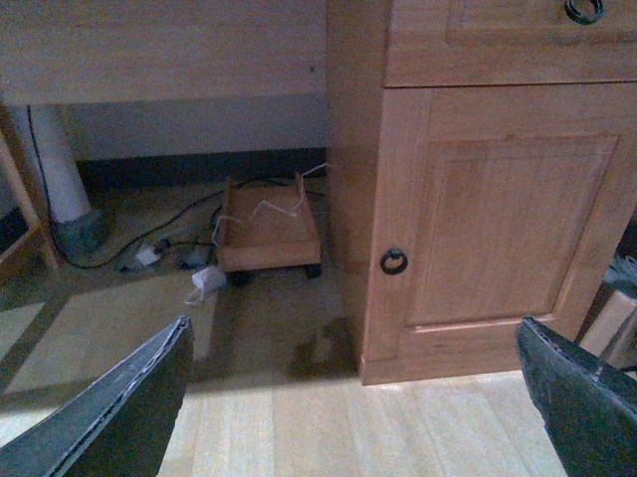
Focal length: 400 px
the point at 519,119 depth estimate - 47cm.
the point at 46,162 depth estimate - 109cm.
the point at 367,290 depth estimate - 59cm.
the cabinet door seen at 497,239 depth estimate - 56cm.
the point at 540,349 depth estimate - 9cm.
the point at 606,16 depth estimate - 43cm.
